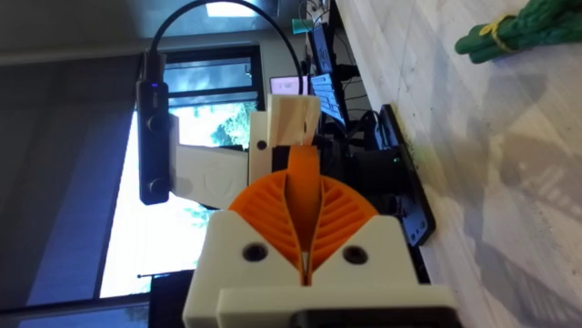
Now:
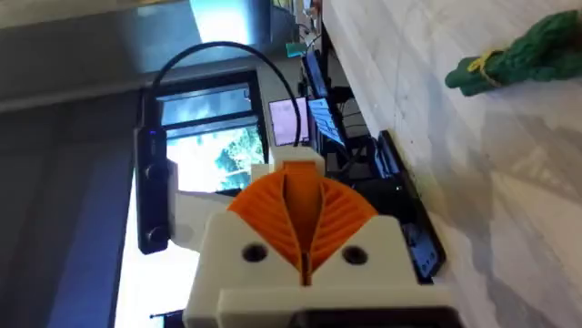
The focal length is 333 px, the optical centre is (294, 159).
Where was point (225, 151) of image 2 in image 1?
[221, 127]
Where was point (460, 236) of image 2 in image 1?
[453, 205]
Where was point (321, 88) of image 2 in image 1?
[325, 64]
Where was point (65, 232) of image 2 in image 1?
[57, 193]
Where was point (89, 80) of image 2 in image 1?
[88, 41]
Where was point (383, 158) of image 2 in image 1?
[383, 132]
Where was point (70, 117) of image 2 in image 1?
[66, 77]
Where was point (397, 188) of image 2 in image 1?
[395, 159]
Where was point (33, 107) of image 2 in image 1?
[28, 64]
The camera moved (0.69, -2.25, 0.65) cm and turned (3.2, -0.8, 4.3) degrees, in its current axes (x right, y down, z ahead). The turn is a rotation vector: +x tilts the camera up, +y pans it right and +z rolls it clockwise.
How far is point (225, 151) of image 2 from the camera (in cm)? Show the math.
Match in image 1: (221, 127)
Lens distortion: small
Corrected for the turn = (221, 127) rotated by (-3.2, 0.8, -4.3) degrees = (225, 151)
Shift in x = 225 - 225 = 0 px, too small to triangulate
Estimated depth: about 341.8 cm
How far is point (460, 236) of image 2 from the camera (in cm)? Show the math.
Match in image 1: (453, 205)
Lens distortion: small
Corrected for the turn = (453, 205) rotated by (-3.2, 0.8, -4.3) degrees = (464, 212)
Shift in y = 212 - 236 = -24 px
Pixels from centre = 212 - 159 = 53 px
Depth = (focal length * move down - pixels from centre * move ahead) / shift = (333 * (-2.25) - 53 * 0.65) / (-24) = (-749.25 - 34.45) / (-24) = -783.7 / (-24) = 32.7 cm
